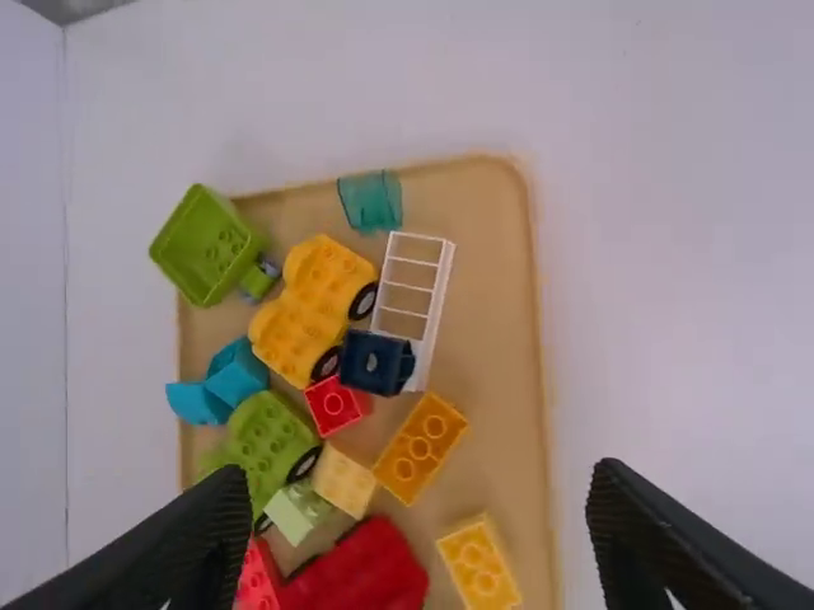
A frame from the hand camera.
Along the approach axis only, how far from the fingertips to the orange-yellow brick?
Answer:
16.6 cm
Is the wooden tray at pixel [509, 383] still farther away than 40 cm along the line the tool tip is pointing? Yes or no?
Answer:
no
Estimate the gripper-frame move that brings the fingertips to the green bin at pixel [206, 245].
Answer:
left 15.0 cm; down 4.1 cm; forward 26.4 cm
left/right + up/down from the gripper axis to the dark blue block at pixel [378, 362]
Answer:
left 2.3 cm; down 8.0 cm
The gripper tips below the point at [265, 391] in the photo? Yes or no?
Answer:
yes
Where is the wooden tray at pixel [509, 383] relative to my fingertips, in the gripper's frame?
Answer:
right 5.6 cm; down 10.3 cm; forward 18.5 cm
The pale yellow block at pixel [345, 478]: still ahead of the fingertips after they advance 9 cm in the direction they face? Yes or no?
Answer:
yes
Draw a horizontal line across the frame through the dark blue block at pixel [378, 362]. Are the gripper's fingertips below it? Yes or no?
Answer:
yes
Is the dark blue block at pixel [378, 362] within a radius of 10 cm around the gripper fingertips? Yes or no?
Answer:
no
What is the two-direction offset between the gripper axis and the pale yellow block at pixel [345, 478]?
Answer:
left 4.7 cm; down 16.5 cm
